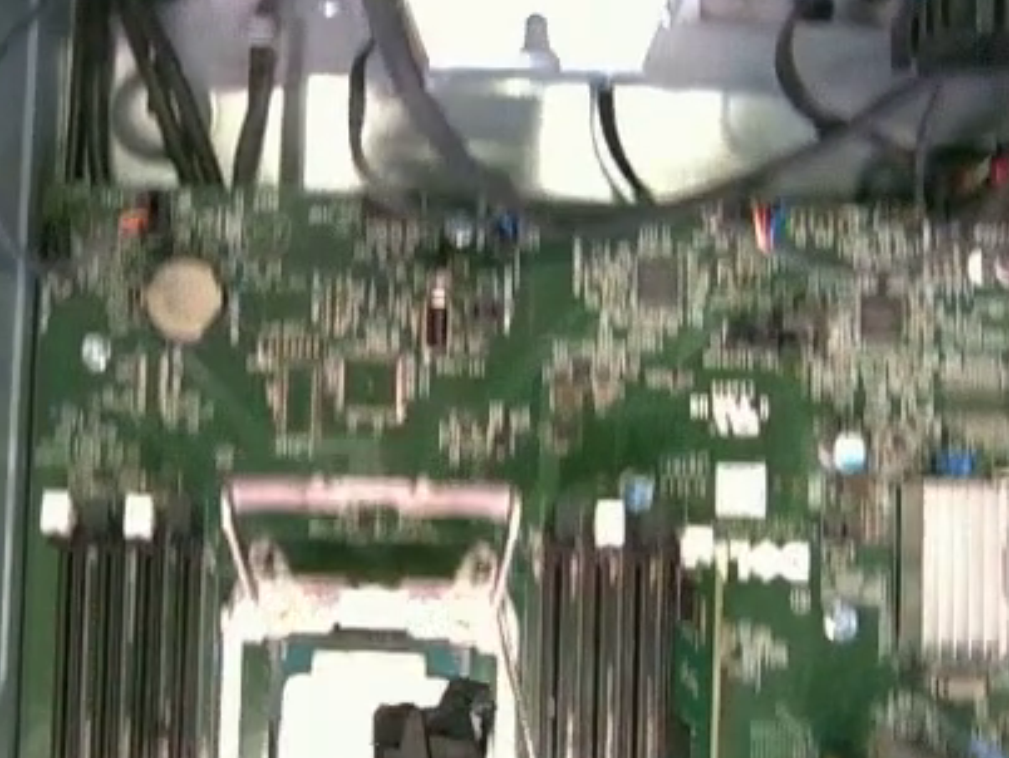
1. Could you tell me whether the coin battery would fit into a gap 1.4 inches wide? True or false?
true
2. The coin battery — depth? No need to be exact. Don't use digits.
ten inches
